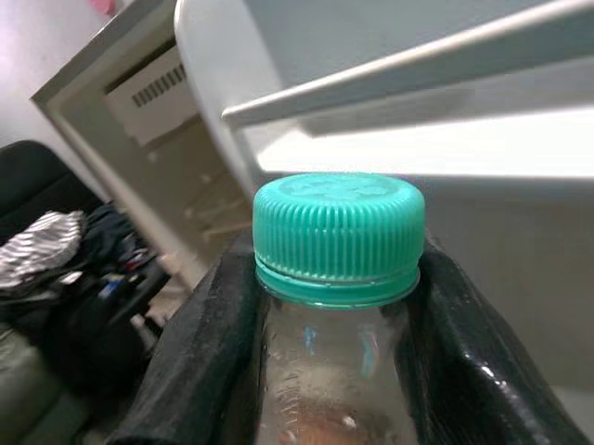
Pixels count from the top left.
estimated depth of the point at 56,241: 47.4 inches
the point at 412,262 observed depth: 2.6 inches
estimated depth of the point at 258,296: 2.6 inches
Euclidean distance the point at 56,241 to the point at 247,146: 47.0 inches
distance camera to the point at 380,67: 5.3 inches
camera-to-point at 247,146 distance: 10.6 inches
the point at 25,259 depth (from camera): 45.2 inches
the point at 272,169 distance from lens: 10.3 inches
